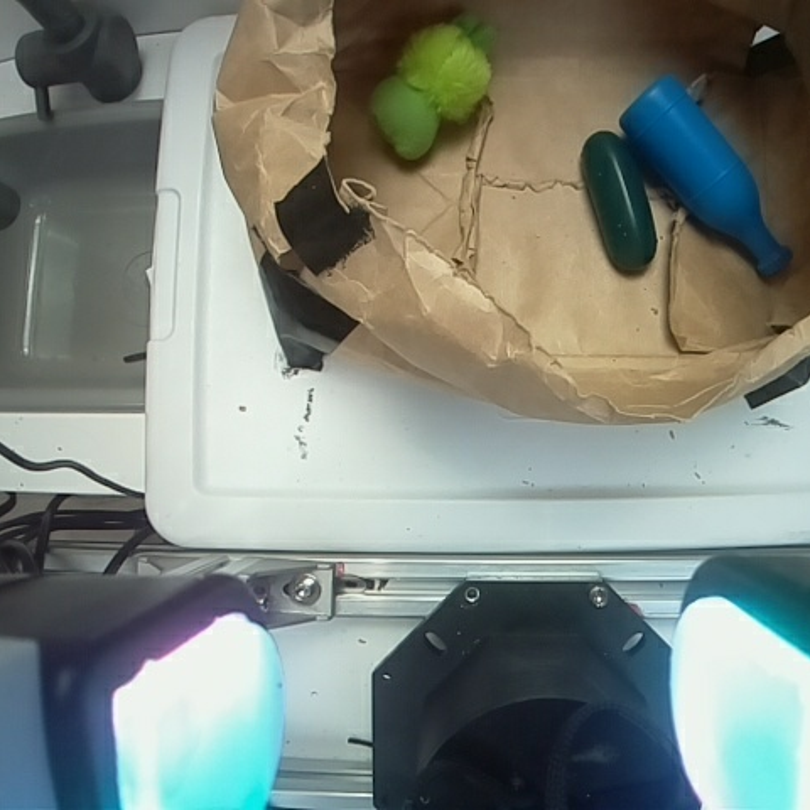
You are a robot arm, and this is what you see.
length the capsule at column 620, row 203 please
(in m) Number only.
0.075
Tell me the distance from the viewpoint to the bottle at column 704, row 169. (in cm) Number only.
25.9
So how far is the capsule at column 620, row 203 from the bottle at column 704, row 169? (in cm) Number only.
4.2
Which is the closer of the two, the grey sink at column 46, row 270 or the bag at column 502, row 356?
bag
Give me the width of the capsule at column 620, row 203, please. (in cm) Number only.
2.7
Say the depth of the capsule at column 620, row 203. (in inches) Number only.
10.8
